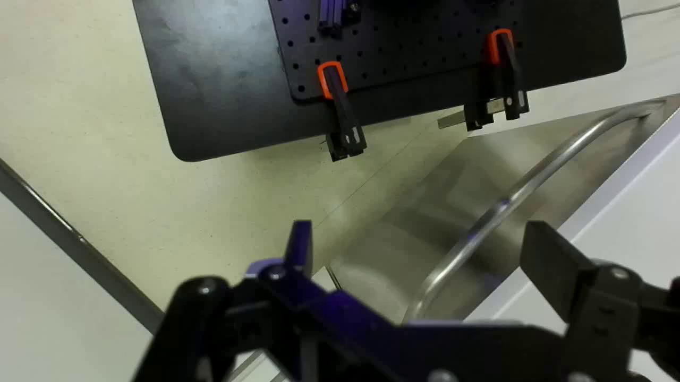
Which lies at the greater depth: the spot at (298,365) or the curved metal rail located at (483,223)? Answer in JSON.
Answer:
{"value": "curved metal rail located at (483,223)"}
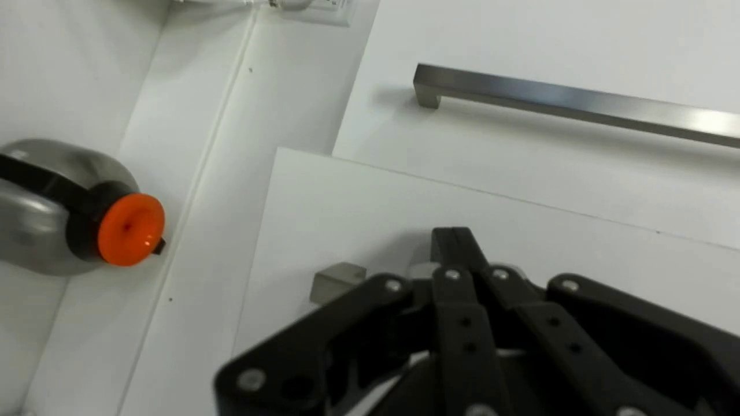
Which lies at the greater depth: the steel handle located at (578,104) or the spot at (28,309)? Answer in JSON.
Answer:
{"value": "spot at (28,309)"}
